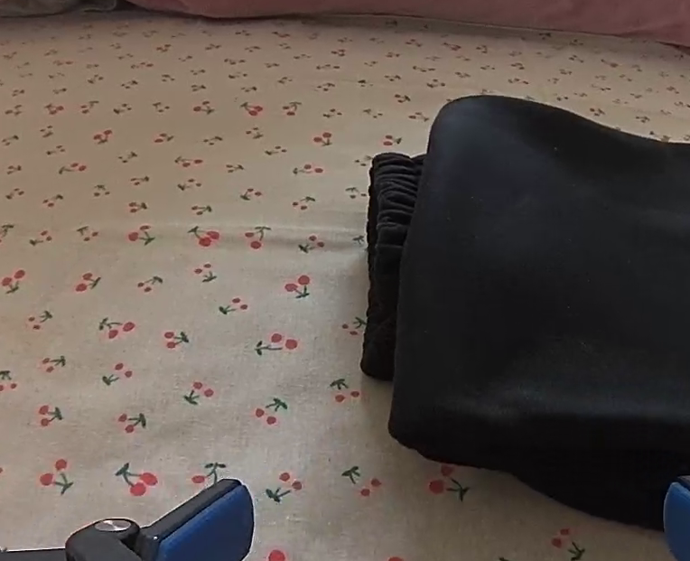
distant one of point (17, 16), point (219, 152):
point (17, 16)
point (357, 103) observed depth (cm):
49.1
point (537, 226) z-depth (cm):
28.0
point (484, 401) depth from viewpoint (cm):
21.7
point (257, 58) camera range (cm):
54.6
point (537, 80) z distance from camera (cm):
54.3
